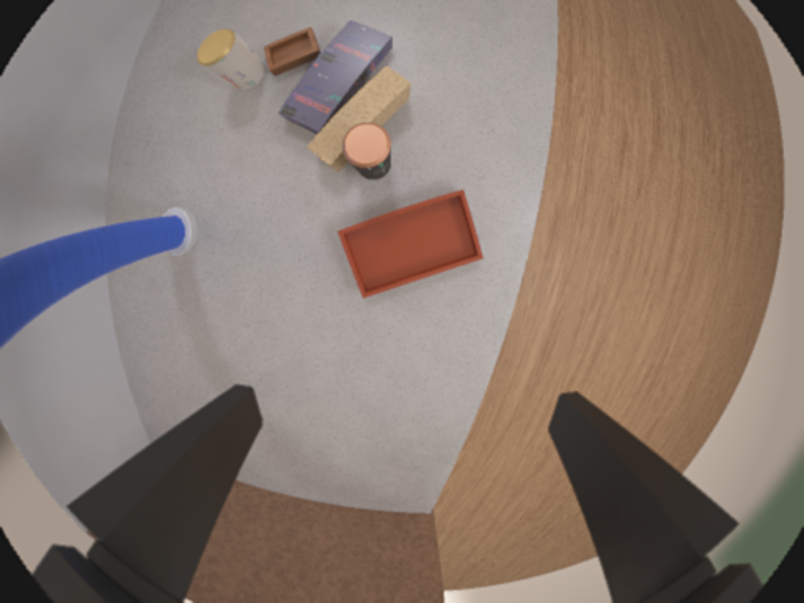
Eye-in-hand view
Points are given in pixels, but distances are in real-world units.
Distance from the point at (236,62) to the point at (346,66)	7 inches
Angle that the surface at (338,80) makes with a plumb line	90°
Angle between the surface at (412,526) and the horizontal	90°
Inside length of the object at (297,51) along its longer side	3 inches
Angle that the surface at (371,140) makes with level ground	0°
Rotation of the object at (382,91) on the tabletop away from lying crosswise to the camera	48°
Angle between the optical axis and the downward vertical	18°
